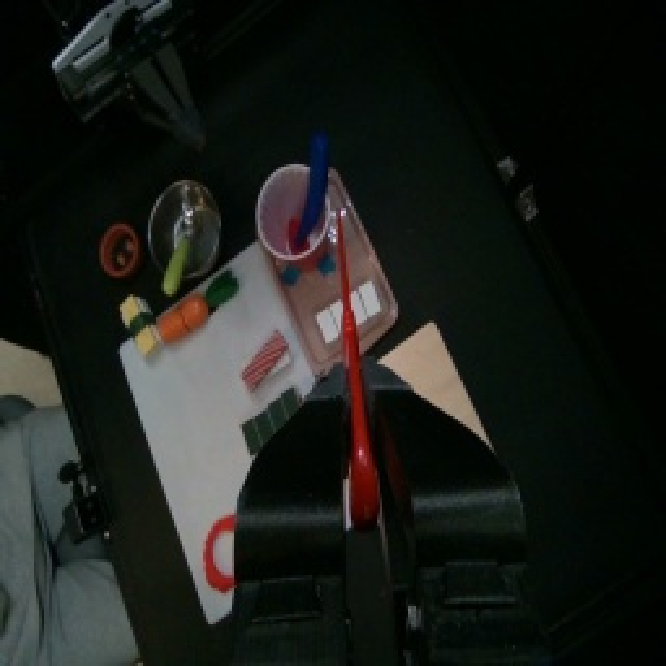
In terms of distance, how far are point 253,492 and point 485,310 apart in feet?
1.87

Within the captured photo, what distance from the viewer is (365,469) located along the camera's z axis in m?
0.10

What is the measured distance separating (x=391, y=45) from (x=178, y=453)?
60.0 centimetres

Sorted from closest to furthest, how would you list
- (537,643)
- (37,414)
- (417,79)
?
1. (537,643)
2. (417,79)
3. (37,414)

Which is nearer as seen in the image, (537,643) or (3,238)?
(537,643)

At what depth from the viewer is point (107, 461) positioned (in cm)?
65.6

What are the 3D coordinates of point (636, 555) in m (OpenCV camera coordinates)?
(0.390, 0.217, 0.524)

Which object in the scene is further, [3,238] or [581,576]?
[3,238]

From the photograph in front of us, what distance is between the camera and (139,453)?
0.65 m

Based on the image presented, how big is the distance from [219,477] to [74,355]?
307 mm

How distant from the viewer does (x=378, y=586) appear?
56.9 cm

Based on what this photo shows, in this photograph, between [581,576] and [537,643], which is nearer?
[537,643]

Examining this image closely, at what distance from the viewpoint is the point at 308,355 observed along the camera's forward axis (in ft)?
2.02

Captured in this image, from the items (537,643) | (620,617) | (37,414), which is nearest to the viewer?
(537,643)

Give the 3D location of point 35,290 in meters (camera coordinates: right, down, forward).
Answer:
(-0.529, -0.056, 0.713)

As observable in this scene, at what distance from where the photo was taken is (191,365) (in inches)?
25.58

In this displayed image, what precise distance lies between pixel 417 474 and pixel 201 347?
61.7 centimetres

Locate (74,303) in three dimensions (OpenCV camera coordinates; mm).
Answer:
(-451, -38, 699)

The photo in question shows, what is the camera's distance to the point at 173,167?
2.291ft

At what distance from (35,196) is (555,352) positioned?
874 millimetres

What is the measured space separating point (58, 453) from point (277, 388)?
56.5 centimetres

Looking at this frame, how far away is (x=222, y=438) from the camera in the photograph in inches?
24.77

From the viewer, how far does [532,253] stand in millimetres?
591
